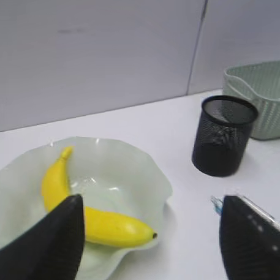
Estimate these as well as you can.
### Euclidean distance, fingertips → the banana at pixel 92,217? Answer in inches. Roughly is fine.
About 9 inches.

